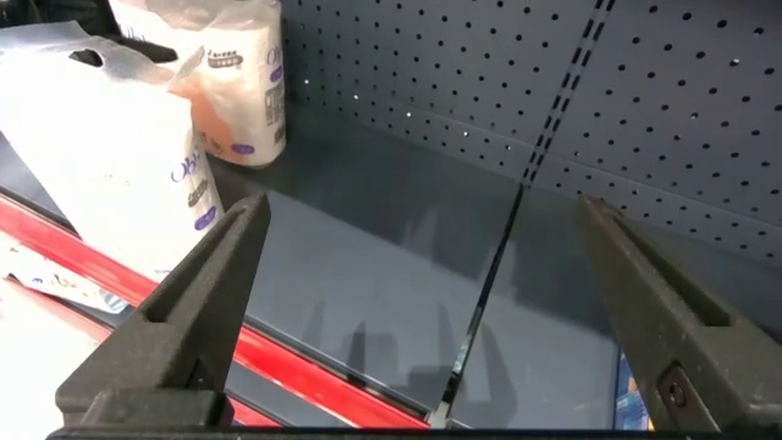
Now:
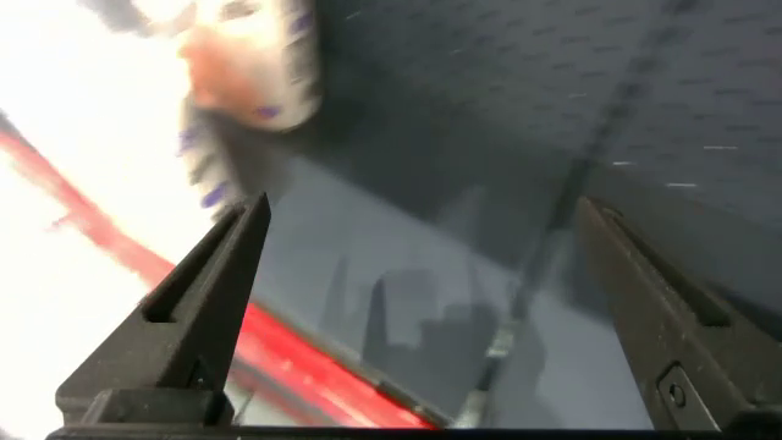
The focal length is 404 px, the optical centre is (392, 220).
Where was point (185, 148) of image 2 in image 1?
[188, 172]
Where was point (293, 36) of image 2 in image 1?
[273, 83]
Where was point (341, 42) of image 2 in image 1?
[309, 91]
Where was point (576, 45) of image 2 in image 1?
[509, 89]
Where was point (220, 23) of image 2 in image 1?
[207, 72]
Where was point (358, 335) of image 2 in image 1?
[340, 343]
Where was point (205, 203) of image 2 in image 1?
[198, 226]
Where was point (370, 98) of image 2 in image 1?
[338, 138]
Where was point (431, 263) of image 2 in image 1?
[402, 276]
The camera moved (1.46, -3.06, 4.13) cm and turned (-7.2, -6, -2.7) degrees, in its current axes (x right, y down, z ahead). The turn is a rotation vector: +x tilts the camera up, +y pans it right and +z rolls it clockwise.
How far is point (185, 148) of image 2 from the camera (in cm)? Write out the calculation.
Same point in image 1: (188, 172)
Lens distortion: small
Corrected for the turn = (188, 172) rotated by (7.2, 6, 2.7) degrees = (238, 114)
Parallax in x = 238 − 185 = 53 px
Pixels from centre = 238 − 392 = -154 px
Depth = (focal length × move right − pixels from centre × move ahead) ÷ parallax = (404 × 1.46 − (-154) × 4.13) ÷ 53 = (589.84 − (-636.02)) ÷ 53 = 1225.86 ÷ 53 = 23.1 cm
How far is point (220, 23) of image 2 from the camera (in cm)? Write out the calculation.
Same point in image 1: (207, 72)
Lens distortion: small
Corrected for the turn = (207, 72) rotated by (7.2, 6, 2.7) degrees = (256, 11)
Parallax in x = 256 − 220 = 36 px
Pixels from centre = 256 − 392 = -136 px
Depth = (focal length × move right − pixels from centre × move ahead) ÷ parallax = (404 × 1.46 − (-136) × 4.13) ÷ 36 = (589.84 − (-561.68)) ÷ 36 = 1151.52 ÷ 36 = 32.0 cm
